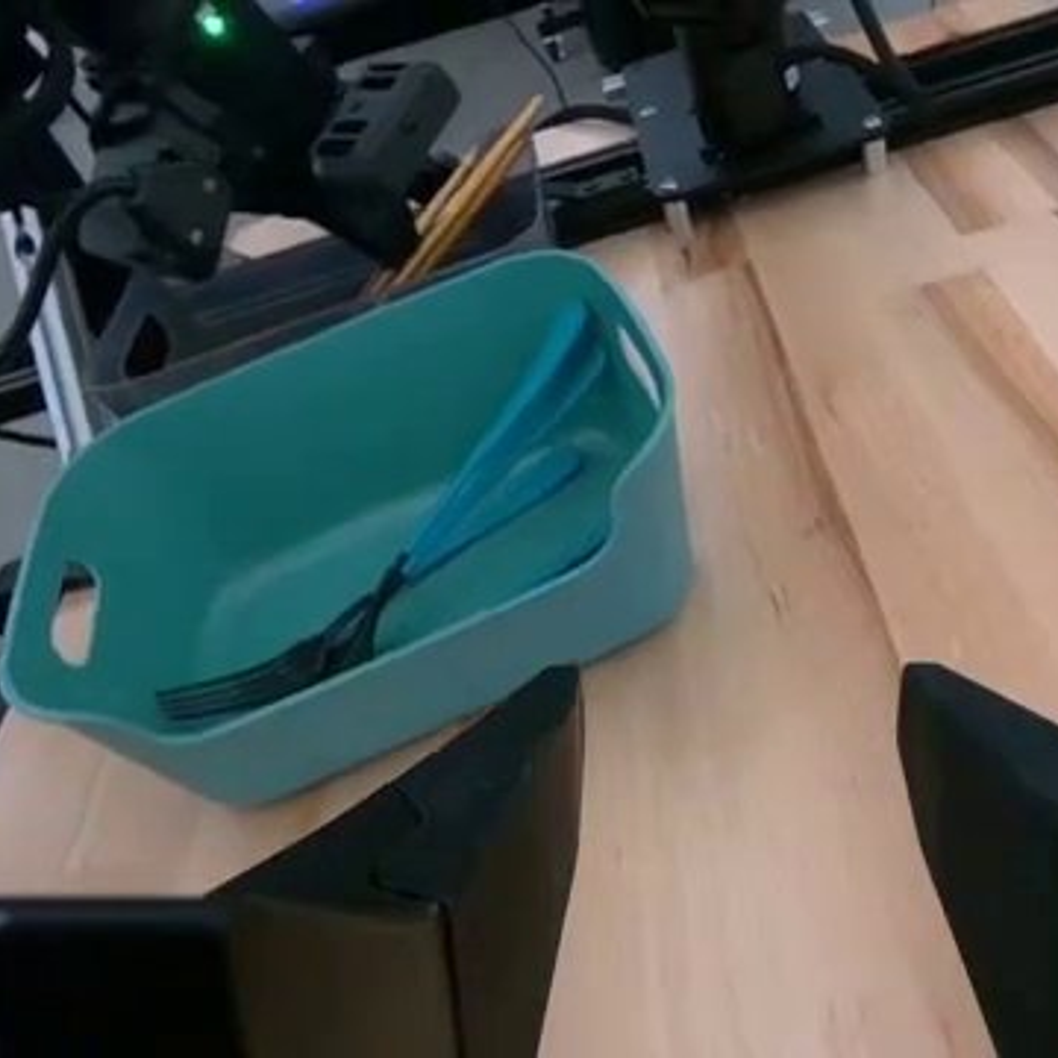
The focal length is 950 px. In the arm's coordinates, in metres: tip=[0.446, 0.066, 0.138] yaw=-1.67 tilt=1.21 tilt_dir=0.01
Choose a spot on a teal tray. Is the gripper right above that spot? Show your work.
Teal tray: pixel (233, 512)
Where the gripper would land: below the picture
Offset right in the picture ~ -0.212 m
Offset up in the picture ~ 0.209 m
Picture right, in the arm's axes = (cos(yaw), sin(yaw)) = (cos(-1.67), sin(-1.67)) = (-0.099, -0.995)
Picture up, in the arm's axes = (-sin(yaw), cos(yaw)) = (0.995, -0.099)
Move = offset right * picture right + offset up * picture up = -0.212 * (-0.099, -0.995) + 0.209 * (0.995, -0.099) = (0.229, 0.190) m
New position = tip + move = (0.446, 0.066) + (0.229, 0.190) = (0.675, 0.256) m
Distance to move = sqrt(0.229**2 + 0.190**2) = 0.298 m
Lined up (within 0.02 m)? 0.298 >= 0.02, so no
